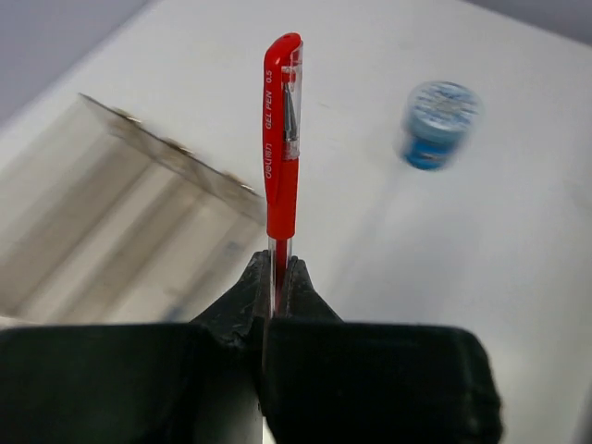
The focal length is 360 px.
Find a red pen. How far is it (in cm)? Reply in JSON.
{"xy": [282, 65], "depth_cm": 10.2}
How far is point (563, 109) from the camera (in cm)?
41.8
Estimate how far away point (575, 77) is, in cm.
43.6
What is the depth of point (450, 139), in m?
0.35
